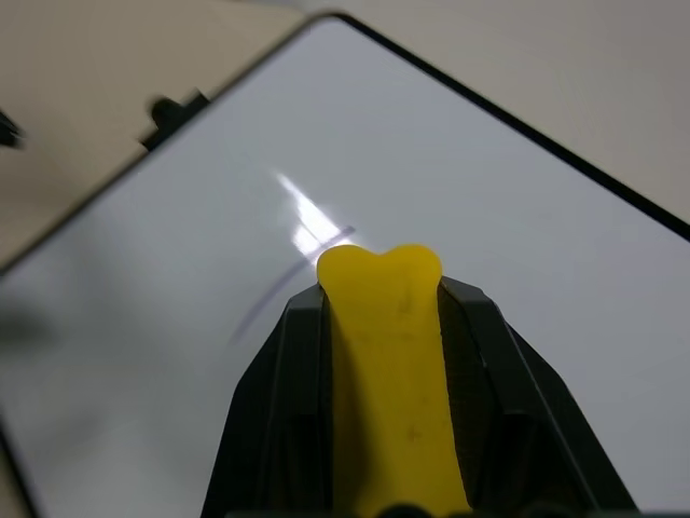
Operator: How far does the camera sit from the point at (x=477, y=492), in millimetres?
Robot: Roughly 70mm.
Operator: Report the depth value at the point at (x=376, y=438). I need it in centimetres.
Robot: I'd estimate 8.7cm.
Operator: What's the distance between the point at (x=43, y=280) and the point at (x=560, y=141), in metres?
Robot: 0.199m
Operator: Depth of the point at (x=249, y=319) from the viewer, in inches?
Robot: About 5.6in.
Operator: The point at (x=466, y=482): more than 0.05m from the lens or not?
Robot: Yes.
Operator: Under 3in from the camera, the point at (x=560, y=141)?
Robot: No.
